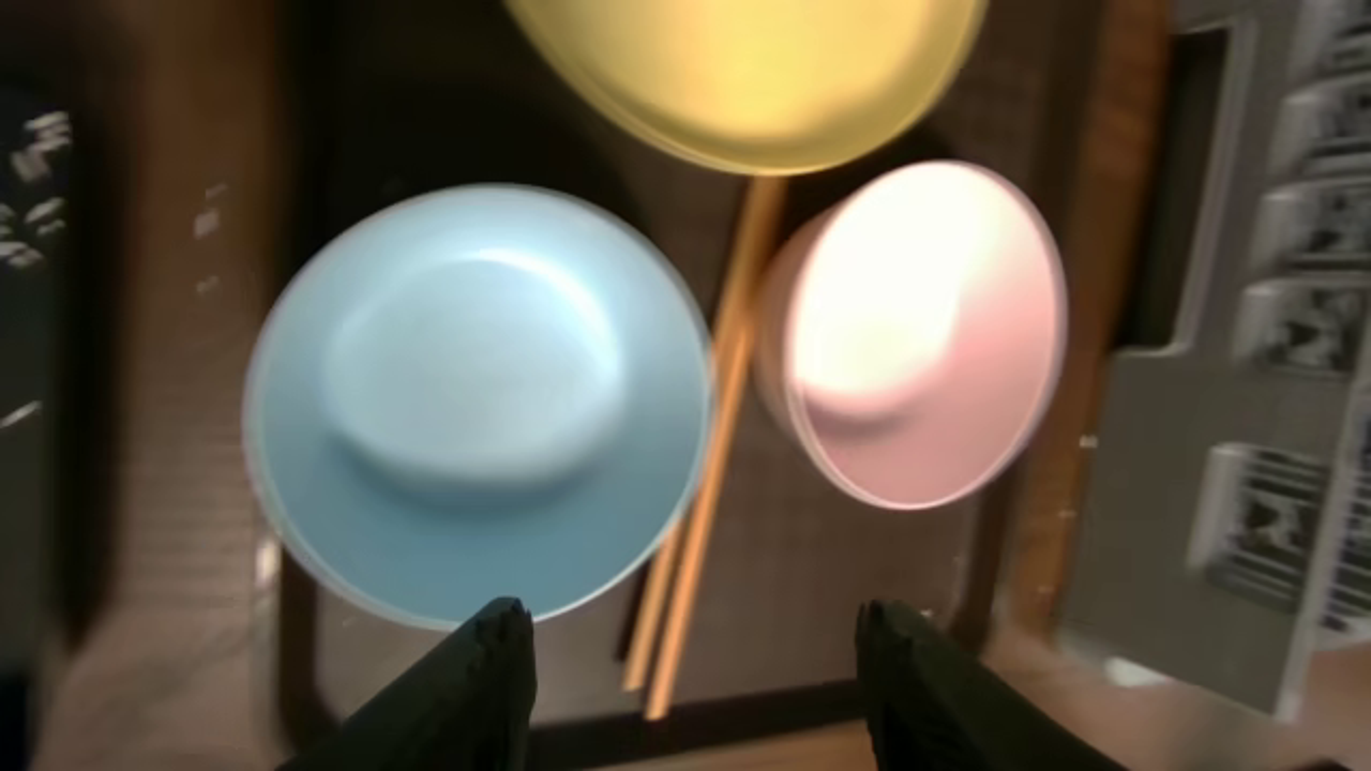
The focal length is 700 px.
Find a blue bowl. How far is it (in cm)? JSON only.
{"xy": [478, 395], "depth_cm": 22.6}
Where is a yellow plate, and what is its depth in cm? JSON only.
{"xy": [763, 86], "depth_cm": 24.0}
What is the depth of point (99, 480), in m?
0.19
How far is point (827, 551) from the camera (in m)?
0.30
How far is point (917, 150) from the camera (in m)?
0.28
